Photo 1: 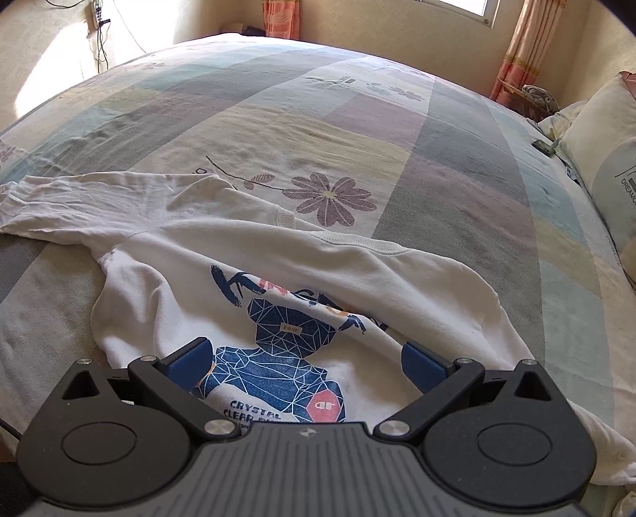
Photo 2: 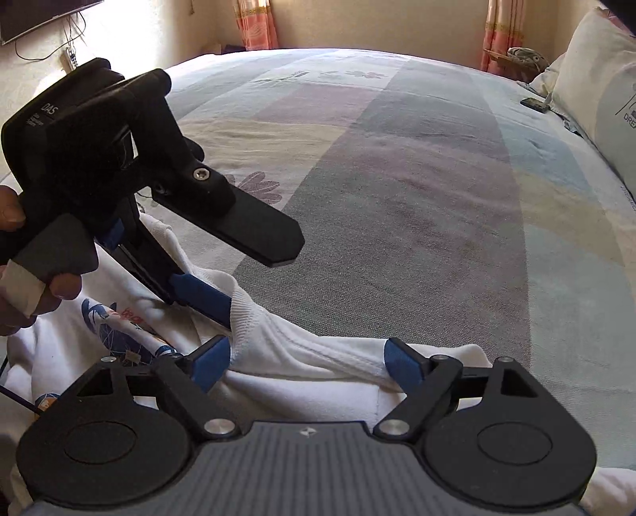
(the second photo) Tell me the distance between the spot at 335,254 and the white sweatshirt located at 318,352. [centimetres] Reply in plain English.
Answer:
The distance of the spot at 335,254 from the white sweatshirt located at 318,352 is about 11.6 centimeters.
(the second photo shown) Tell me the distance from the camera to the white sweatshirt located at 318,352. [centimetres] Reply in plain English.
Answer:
The white sweatshirt located at 318,352 sits 13.8 centimeters from the camera.
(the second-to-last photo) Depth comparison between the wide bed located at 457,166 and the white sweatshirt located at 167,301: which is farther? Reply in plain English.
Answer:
Between the wide bed located at 457,166 and the white sweatshirt located at 167,301, the object deeper in the scene is the wide bed.
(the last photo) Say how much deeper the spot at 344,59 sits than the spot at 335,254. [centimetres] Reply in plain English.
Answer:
Along the optical axis, the spot at 344,59 lies beyond the spot at 335,254 by 58.0 centimeters.
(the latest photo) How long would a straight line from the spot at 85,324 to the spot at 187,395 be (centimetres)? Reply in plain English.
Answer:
Going straight from the spot at 85,324 to the spot at 187,395 covers 19.9 centimeters.
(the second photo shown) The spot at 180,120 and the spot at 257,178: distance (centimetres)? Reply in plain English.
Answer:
The distance separating the spot at 180,120 and the spot at 257,178 is roughly 32.2 centimeters.
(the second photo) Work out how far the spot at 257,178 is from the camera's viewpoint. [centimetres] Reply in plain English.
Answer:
The range from the camera to the spot at 257,178 is 32.6 centimeters.
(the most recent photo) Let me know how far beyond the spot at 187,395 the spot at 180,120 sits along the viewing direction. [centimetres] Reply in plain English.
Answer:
Relative to the camera, the spot at 180,120 is deeper than the spot at 187,395 by 42.6 centimeters.
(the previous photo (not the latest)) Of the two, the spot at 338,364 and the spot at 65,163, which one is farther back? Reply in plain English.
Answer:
Seen from the camera, of the spot at 338,364 and the spot at 65,163 the further one is the spot at 65,163.
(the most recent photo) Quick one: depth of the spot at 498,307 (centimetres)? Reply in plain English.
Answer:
The spot at 498,307 sits 19.4 centimeters from the camera.
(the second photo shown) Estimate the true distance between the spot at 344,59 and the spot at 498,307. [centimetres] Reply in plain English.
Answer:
Measured in 3D, the distance from the spot at 344,59 to the spot at 498,307 is 98.5 centimeters.
